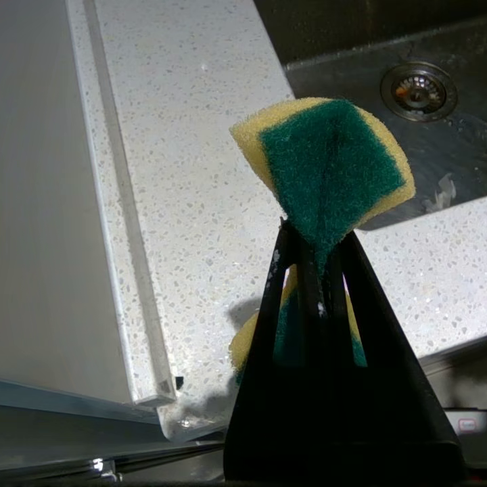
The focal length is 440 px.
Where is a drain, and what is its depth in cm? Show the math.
Location: (419, 90)
Edges: (381, 91), (456, 91)
Span in pixels = 456 − 381 = 75 px
Physical span ≈ 11.1 cm
Depth = focal length × physical span / span in pixels = 440 × 11.1 / 75 = 65.1 cm
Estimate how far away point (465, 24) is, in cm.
69.9
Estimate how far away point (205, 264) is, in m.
0.29
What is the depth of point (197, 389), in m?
0.26
